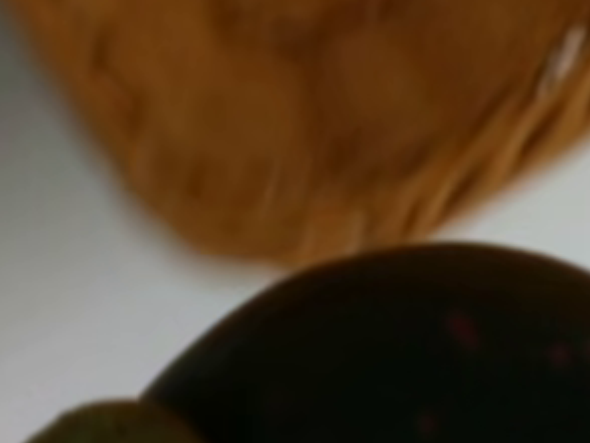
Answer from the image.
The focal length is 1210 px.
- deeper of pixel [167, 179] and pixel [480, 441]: Pixel [167, 179]
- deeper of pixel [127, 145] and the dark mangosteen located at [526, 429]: Pixel [127, 145]
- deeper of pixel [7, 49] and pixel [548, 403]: Pixel [7, 49]
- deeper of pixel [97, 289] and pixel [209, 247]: Pixel [97, 289]
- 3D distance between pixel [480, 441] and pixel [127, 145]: 11cm
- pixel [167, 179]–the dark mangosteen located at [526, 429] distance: 11cm
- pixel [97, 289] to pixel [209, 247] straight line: 7cm
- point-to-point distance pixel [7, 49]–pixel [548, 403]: 17cm
